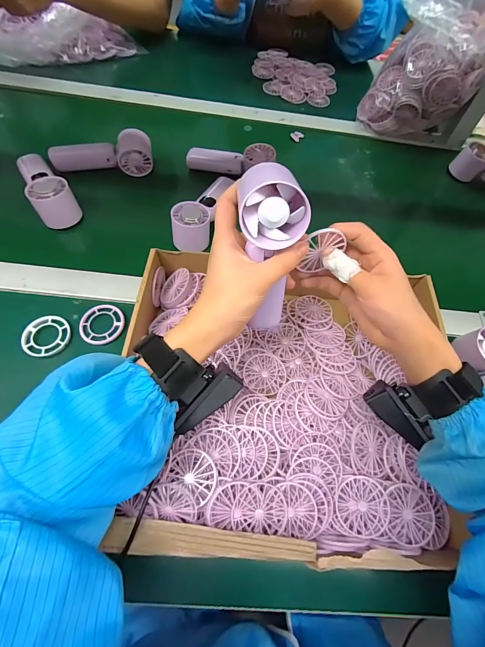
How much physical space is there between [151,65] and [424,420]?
2.941 feet

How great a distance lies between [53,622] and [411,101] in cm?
80.5

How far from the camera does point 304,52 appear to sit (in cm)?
75.3

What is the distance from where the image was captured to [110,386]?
248mm

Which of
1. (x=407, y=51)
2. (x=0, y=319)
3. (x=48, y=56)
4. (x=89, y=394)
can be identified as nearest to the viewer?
(x=89, y=394)

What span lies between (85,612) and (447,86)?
80.2cm

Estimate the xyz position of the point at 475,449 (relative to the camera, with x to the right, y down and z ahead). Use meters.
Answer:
(0.180, 0.096, 0.246)

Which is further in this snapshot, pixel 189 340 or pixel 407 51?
pixel 407 51

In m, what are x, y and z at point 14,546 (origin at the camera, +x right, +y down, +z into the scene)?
(-0.135, 0.133, 0.220)

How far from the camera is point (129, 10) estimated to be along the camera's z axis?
0.662 meters

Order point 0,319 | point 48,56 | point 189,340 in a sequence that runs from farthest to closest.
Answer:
point 48,56 → point 0,319 → point 189,340

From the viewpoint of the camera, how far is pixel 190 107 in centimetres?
65.2

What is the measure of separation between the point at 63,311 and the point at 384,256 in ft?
1.305

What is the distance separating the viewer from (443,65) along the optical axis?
1.665ft

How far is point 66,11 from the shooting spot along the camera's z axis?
0.661 m

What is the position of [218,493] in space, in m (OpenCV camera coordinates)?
(-0.020, 0.156, 0.319)

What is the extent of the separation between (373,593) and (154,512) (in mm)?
226

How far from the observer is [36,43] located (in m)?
0.655

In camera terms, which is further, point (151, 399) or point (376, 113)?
point (376, 113)

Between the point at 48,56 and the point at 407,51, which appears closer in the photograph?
the point at 407,51

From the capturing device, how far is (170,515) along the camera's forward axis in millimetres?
314

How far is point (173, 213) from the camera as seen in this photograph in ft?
1.509

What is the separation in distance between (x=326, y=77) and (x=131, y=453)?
84.8 cm
